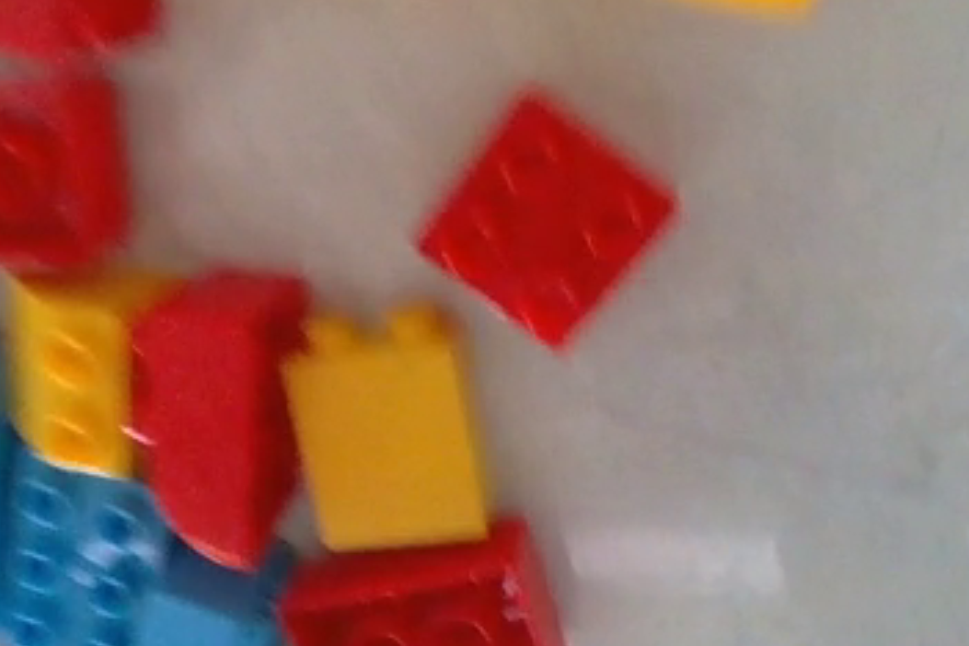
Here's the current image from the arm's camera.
> Is the yellow lego at [379, 404] the wrong answer to 'which is more to the right in this image, the yellow lego at [379, 404] or the red lego at [550, 216]?'
yes
> Coming at the yellow lego at [379, 404] from the same side as the red lego at [550, 216]: is that the left or right in the camera image?
right
